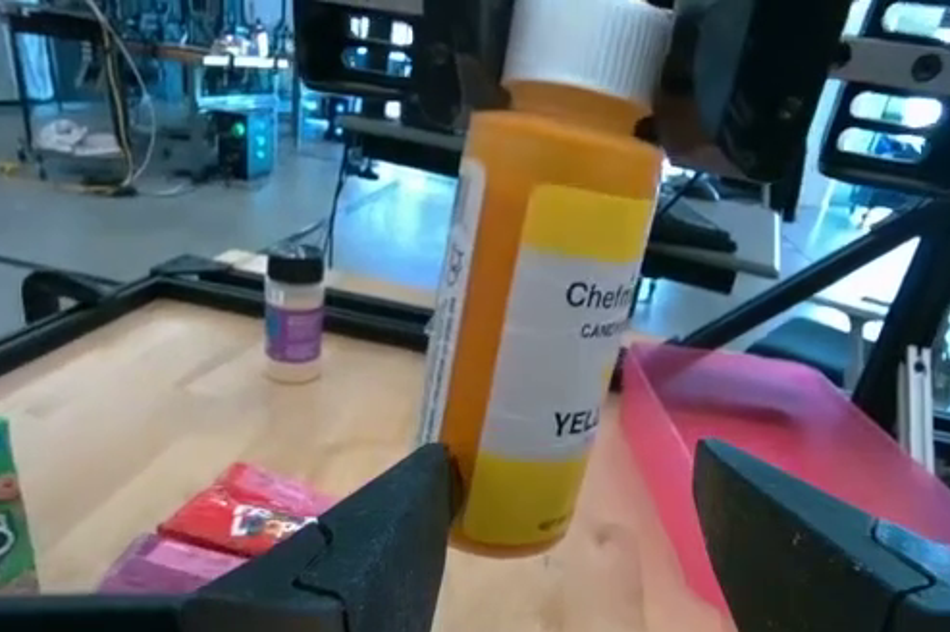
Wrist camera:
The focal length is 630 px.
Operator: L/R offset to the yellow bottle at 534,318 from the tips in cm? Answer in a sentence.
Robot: In the left-right direction, the yellow bottle at 534,318 is displaced from the claw by 0.6 cm to the left.
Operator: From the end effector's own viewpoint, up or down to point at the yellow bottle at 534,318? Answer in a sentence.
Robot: Judging by the wrist camera, the tool tip reaches alignment with the yellow bottle at 534,318 by moving up.
